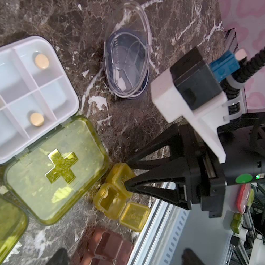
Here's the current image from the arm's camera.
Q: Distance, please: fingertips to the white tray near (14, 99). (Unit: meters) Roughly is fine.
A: 0.13 meters.
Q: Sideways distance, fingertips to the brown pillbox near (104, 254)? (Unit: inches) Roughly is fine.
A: Best guess: 1 inch to the left.
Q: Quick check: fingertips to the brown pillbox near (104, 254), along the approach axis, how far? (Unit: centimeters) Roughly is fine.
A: About 8 centimeters.
